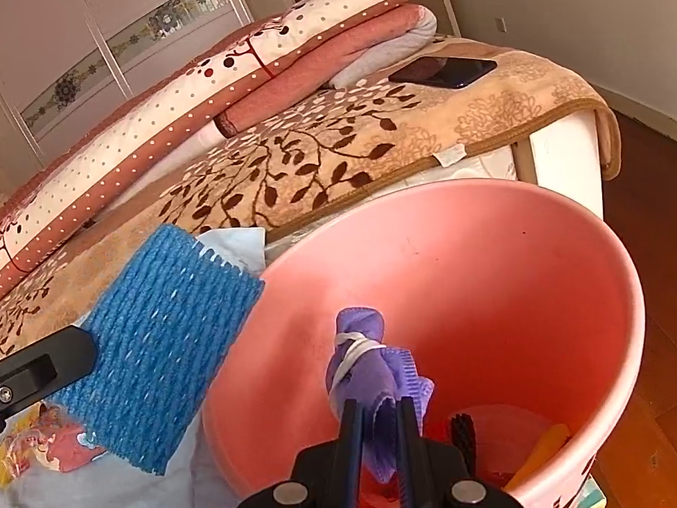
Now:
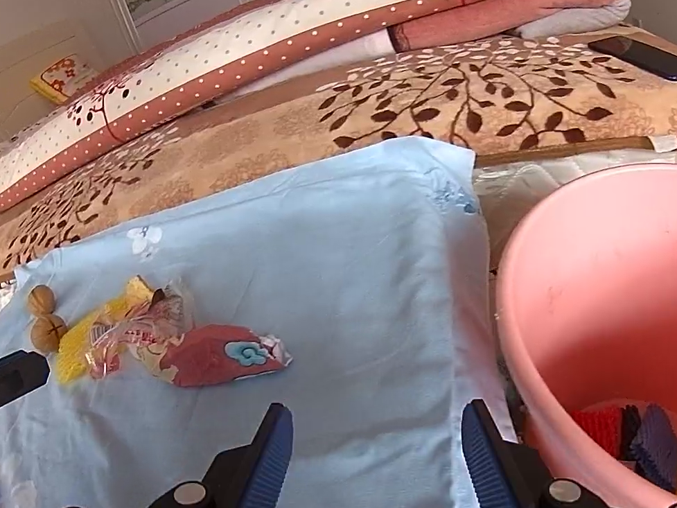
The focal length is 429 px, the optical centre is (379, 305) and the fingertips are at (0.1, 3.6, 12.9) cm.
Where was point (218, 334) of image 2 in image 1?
[74, 429]
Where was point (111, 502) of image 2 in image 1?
out of view
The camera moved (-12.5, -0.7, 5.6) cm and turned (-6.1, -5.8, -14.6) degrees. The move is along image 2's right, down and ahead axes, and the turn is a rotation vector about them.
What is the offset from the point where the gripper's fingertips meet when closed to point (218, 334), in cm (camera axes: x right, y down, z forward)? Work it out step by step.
Match in image 1: (74, 429)
Lens distortion: too large to triangulate
Depth by eye: about 21.2 cm
Right of the camera: about -8.4 cm
Down from the camera: about 1.5 cm
From the fingertips = (right, down, depth) - fingertips = (-8.4, 1.5, 21.2) - (0.1, 3.6, 12.9) = (-8.5, -2.1, 8.3) cm
Is that point where the fingertips would close? no
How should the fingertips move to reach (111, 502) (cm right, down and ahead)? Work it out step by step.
Match in image 1: out of view, so can't triangulate
Depth by eye: about 18.2 cm
Right of the camera: about -14.7 cm
Down from the camera: about 10.8 cm
From the fingertips = (right, down, depth) - fingertips = (-14.7, 10.8, 18.2) - (0.1, 3.6, 12.9) = (-14.8, 7.2, 5.3) cm
Is that point where the fingertips would close? no
